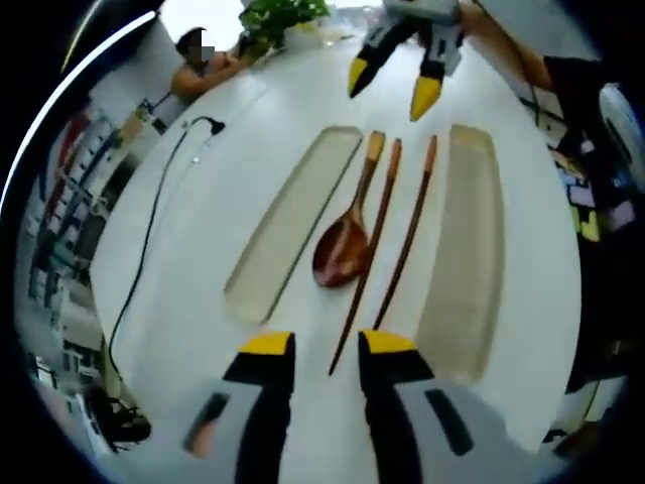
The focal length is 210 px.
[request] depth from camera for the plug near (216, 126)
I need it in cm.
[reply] 35 cm.
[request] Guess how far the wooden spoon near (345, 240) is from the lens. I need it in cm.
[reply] 16 cm.
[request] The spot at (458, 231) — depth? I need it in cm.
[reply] 15 cm.
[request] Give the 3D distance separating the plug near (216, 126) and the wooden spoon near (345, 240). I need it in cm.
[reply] 39 cm.
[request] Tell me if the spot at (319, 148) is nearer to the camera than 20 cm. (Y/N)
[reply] N.
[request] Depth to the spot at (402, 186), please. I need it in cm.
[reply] 18 cm.
